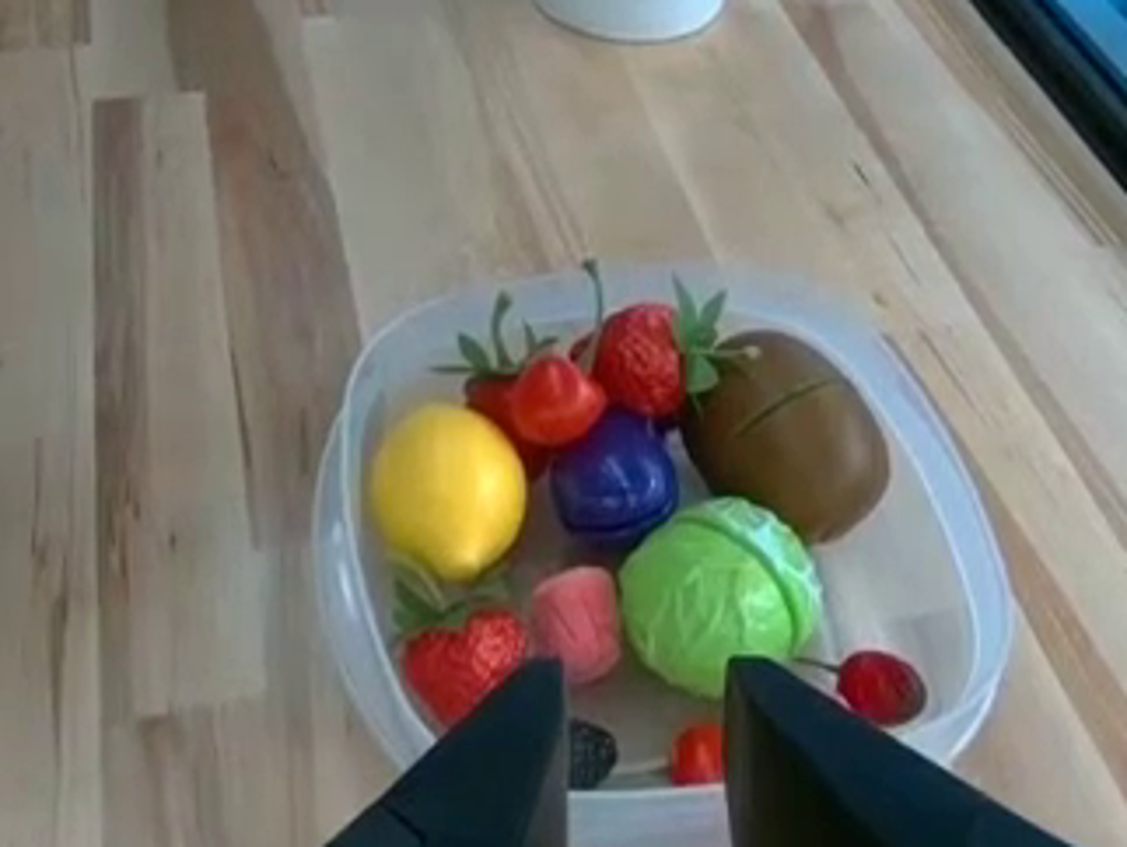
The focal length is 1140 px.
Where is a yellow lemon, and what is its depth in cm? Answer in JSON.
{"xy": [449, 470], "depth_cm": 30.1}
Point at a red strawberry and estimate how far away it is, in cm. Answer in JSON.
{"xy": [467, 649], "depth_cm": 28.1}
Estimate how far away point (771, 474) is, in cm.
31.1
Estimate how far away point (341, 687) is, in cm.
31.1
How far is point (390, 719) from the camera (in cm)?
30.0
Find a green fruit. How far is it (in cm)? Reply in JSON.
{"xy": [722, 579], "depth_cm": 28.8}
